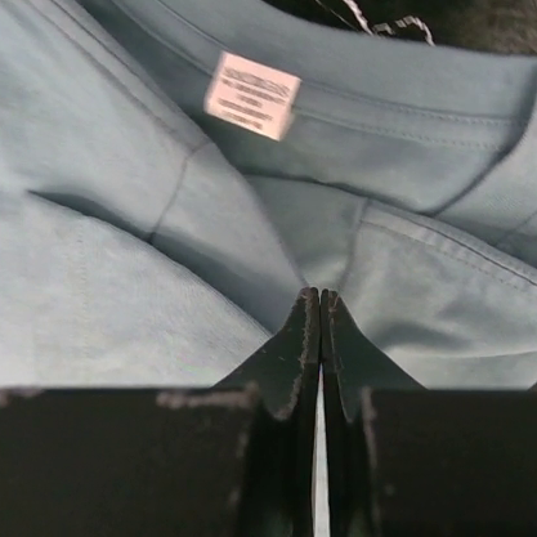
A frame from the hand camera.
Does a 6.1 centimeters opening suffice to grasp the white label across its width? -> yep
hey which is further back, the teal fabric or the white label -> the teal fabric
